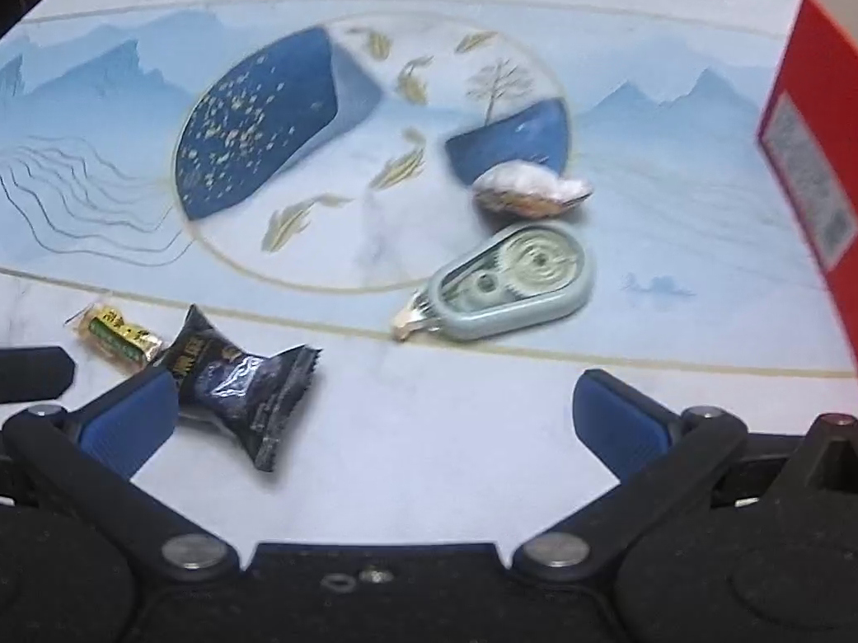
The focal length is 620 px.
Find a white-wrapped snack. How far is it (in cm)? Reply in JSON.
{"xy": [531, 186], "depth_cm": 27.4}
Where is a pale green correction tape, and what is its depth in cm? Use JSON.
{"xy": [506, 287], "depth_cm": 27.2}
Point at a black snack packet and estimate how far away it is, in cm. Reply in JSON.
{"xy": [243, 376], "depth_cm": 23.7}
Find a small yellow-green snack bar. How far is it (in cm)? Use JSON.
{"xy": [118, 331], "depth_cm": 27.0}
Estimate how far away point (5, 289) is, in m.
0.32
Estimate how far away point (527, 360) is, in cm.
26.1
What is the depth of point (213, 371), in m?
0.24
